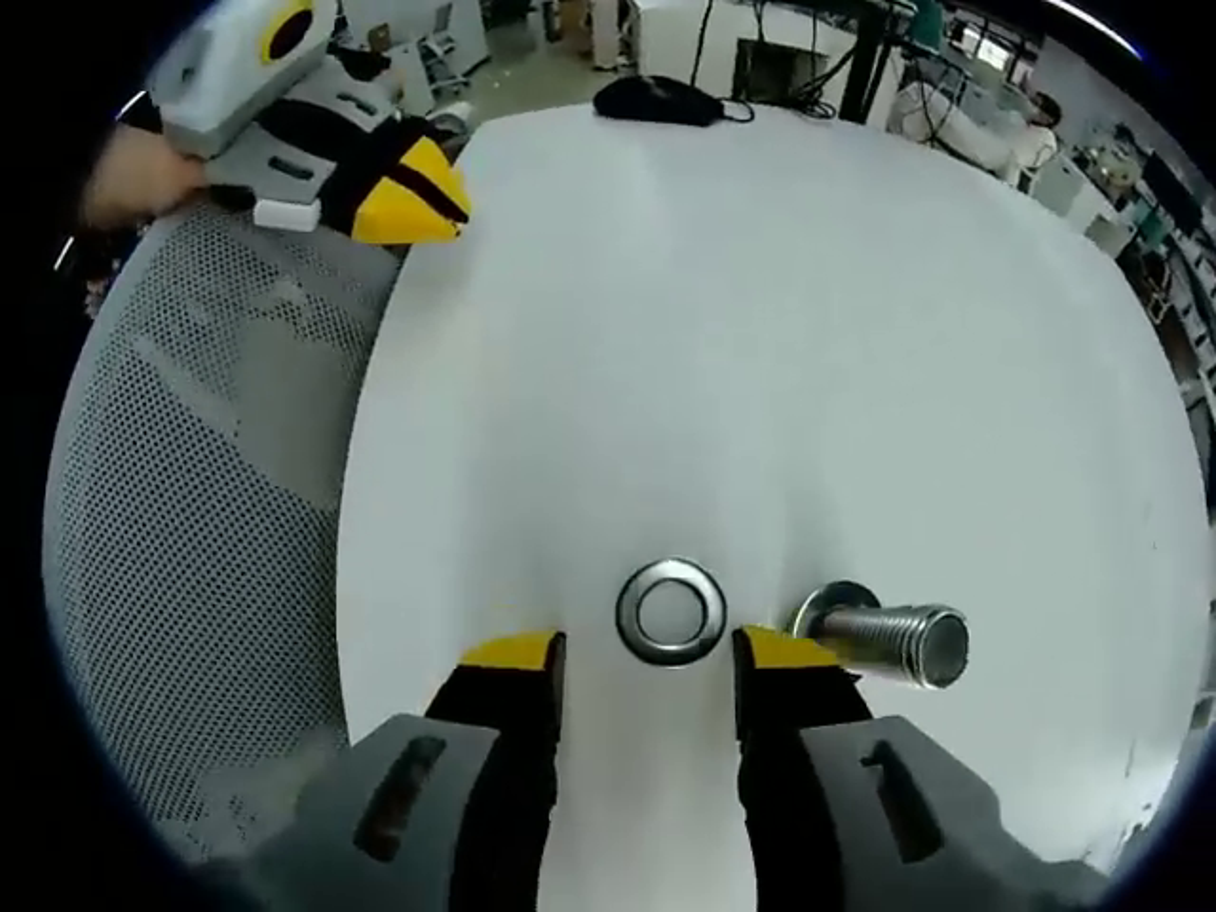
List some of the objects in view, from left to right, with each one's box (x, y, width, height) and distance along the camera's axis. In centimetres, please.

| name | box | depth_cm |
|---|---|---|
| silver metal ring | [616, 557, 110, 110] | 12.6 |
| silver metal bolt | [788, 581, 181, 109] | 5.9 |

